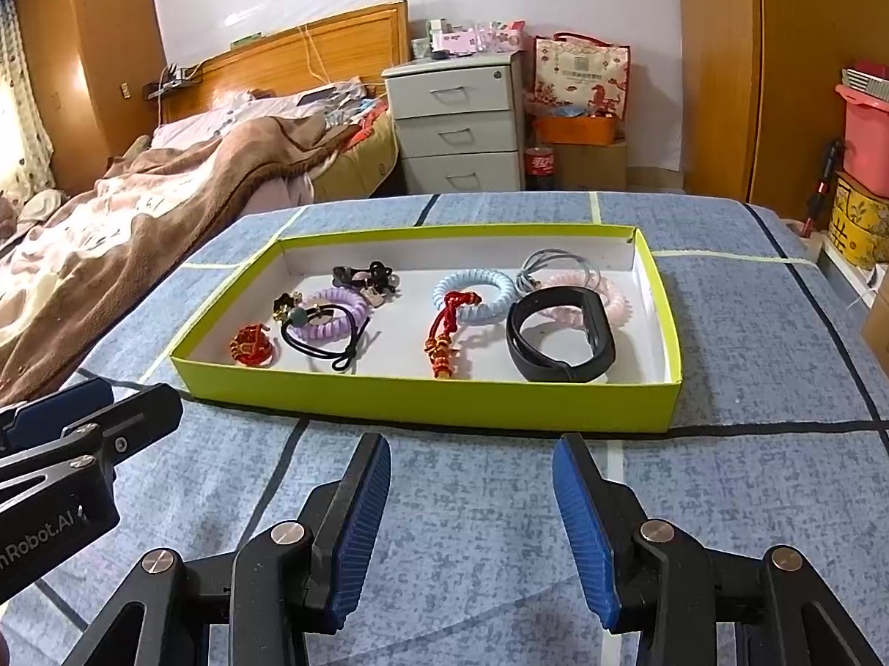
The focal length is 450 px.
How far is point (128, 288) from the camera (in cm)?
54.5
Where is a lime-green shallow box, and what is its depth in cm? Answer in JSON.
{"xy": [391, 385], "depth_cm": 19.8}
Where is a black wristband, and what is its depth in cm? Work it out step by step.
Pixel: (538, 368)
Edges: (506, 334), (612, 334)
Span in pixels = 612 - 506 = 106 px
Physical span ≈ 5.4 cm
Depth = focal length · physical span / span in pixels = 450 · 5.4 / 106 = 22.9 cm
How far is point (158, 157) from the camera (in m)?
1.44
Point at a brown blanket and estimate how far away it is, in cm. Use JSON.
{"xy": [114, 249], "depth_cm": 68.7}
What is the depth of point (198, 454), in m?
0.21
